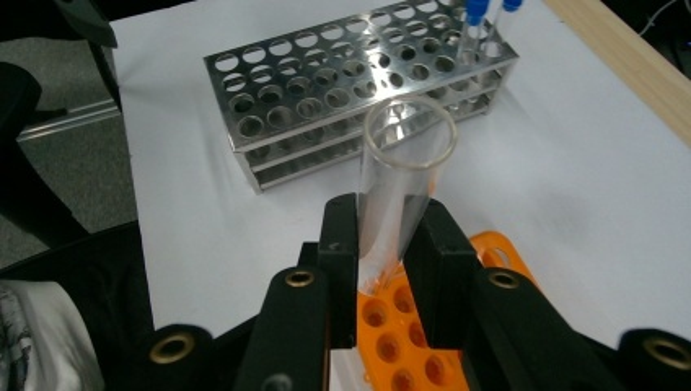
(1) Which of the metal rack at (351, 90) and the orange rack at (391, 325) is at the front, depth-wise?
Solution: Looks like the orange rack.
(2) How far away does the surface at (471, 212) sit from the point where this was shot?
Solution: Depth: 31.0 cm.
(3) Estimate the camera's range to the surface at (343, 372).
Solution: The surface at (343, 372) sits about 25.5 cm away.
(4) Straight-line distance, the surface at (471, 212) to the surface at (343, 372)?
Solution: The distance is about 16.8 cm.
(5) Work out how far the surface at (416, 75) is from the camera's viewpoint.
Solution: Roughly 29.3 cm from the viewpoint.
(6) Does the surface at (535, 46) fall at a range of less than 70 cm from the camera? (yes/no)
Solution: Yes
